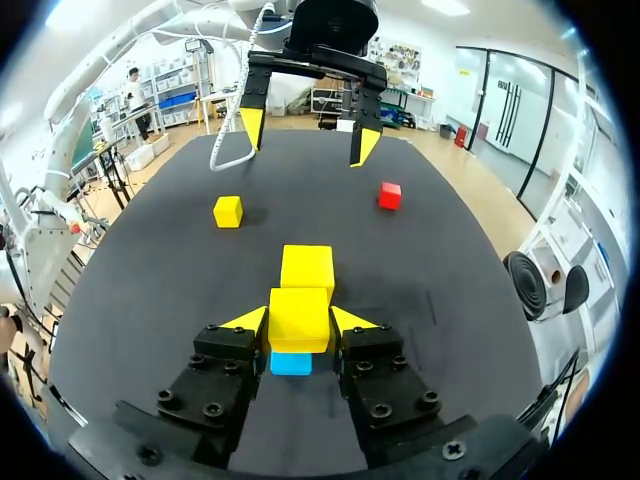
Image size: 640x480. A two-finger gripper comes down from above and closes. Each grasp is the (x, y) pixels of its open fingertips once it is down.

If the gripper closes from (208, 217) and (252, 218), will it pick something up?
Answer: Yes

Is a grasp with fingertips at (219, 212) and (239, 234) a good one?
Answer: No

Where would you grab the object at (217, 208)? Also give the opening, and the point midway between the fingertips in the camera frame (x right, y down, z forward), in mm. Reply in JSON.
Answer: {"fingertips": [[209, 217], [251, 217]], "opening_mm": 63, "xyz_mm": [-103, -20, 273]}

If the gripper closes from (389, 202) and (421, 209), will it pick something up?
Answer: No

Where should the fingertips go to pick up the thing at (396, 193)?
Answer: [[371, 196], [403, 203]]

